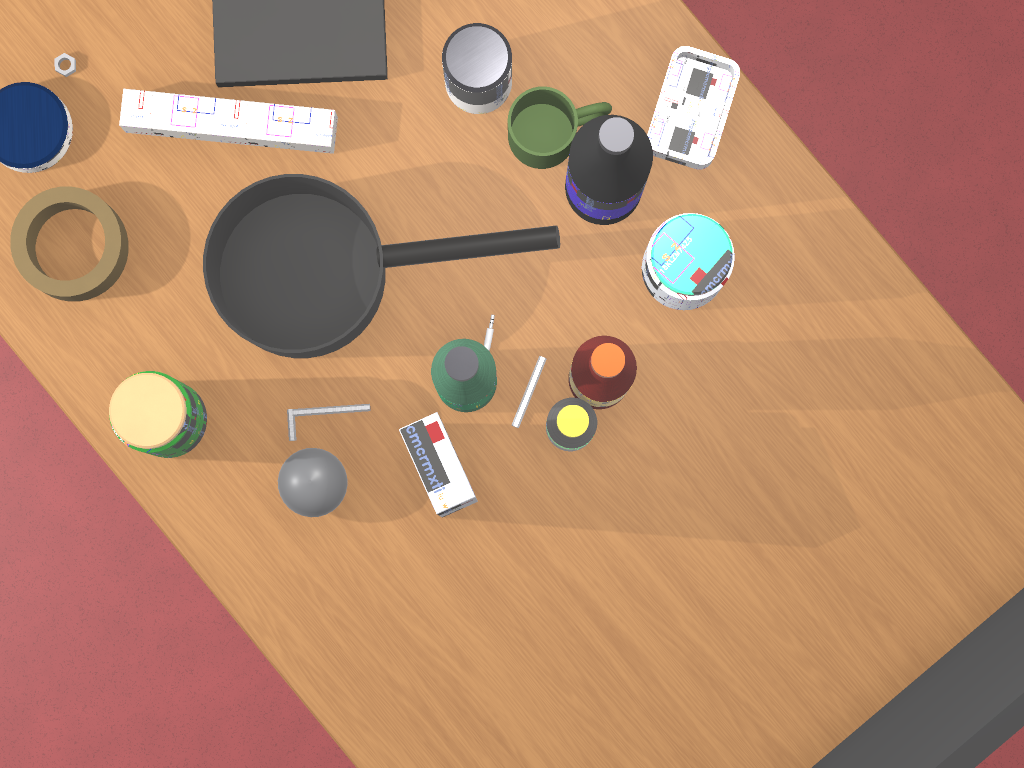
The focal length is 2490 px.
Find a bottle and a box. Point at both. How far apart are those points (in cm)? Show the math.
Bottle: pixel (602, 371), depth: about 219.9 cm
Box: pixel (228, 121), depth: about 240.5 cm
Difference in the image plane: about 42.9 cm
Depth difference = 240.5 - 219.9 = 20.6 cm
Distance = sqrt(difference in the image plane^2 + depth difference^2) = sqrt(42.9^2 + 20.6^2) = 47.6 cm
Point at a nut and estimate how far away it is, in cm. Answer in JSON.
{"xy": [70, 69], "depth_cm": 244.2}
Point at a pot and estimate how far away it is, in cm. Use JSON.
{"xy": [318, 263], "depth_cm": 243.4}
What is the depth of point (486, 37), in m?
2.331
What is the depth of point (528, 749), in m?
2.405
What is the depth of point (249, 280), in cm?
243.3
